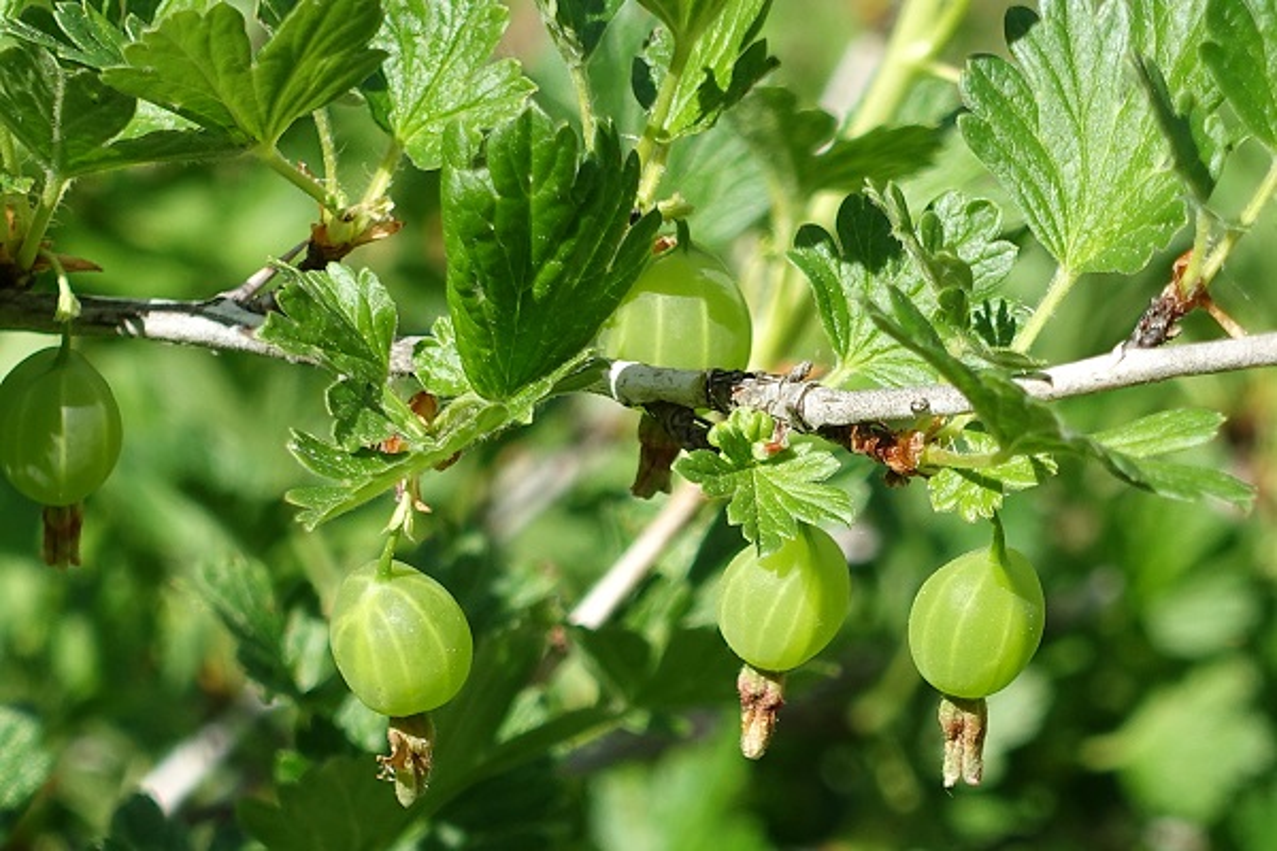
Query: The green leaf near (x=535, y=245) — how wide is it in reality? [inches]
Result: 0.9 inches
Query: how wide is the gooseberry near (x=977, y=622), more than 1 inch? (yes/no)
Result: no
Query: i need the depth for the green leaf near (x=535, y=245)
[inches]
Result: 8.0 inches
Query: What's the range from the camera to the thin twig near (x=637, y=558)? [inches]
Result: 11.9 inches
